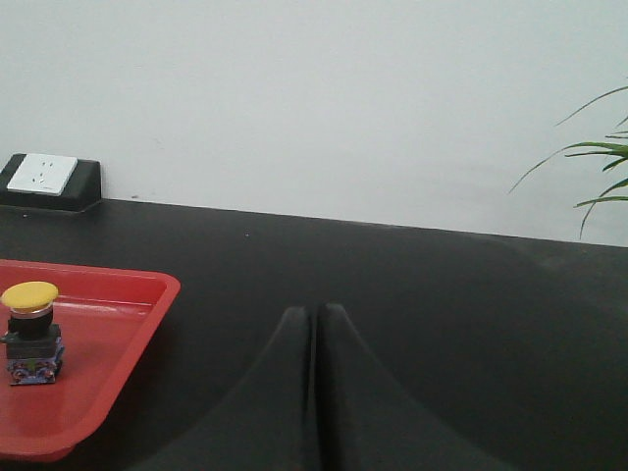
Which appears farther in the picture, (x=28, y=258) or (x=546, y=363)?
(x=28, y=258)

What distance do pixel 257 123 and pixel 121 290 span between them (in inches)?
16.51

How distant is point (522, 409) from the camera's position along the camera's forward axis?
432 millimetres

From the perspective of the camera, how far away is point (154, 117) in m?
0.849

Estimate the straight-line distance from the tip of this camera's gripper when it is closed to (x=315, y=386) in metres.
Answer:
0.026

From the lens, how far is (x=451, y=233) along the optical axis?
2.934ft

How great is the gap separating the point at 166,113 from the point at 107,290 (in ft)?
1.351

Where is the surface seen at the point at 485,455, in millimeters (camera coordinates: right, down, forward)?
(21, 29, 61)

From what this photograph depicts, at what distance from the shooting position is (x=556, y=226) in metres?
0.919

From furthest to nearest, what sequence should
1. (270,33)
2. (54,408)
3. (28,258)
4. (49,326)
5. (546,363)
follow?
(270,33) > (28,258) > (546,363) > (49,326) > (54,408)

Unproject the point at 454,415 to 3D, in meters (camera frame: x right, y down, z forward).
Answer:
(0.121, 0.167, 0.416)

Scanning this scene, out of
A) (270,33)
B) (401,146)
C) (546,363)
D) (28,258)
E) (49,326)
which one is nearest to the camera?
(49,326)

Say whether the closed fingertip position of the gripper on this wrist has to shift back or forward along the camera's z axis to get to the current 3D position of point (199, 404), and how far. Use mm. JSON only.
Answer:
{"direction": "forward", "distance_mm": 266}

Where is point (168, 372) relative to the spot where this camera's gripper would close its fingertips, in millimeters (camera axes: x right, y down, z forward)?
(-125, 102, 304)

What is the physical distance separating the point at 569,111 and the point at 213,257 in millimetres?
652

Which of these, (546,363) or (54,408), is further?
(546,363)

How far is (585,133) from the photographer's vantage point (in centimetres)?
86.1

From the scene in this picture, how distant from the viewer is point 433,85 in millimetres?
831

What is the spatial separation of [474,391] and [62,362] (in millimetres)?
367

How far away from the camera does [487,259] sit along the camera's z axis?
78.0 cm

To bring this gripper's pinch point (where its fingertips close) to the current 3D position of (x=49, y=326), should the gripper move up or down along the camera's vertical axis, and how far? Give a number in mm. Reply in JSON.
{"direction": "down", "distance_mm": 56}

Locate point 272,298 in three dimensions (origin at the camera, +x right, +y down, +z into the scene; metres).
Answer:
(-0.048, 0.095, 0.582)

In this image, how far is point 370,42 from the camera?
31.81 inches

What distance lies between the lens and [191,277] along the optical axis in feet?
2.017

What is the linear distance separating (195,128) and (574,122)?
66.1 centimetres

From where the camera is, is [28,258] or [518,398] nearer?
[518,398]

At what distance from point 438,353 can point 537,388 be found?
0.095m
